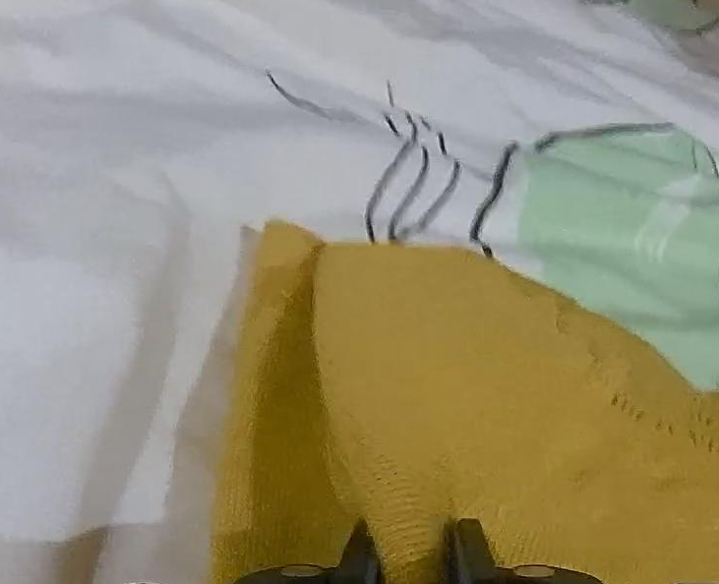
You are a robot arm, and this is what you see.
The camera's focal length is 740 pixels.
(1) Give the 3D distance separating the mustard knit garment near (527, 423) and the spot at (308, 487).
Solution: 5.7 cm
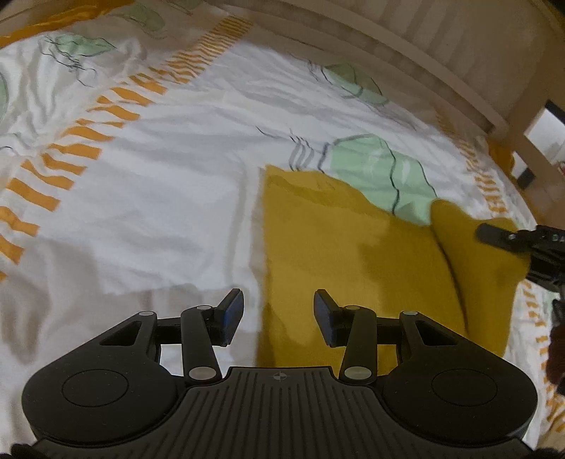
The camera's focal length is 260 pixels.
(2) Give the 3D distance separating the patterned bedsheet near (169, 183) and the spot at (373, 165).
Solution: 31.5 cm
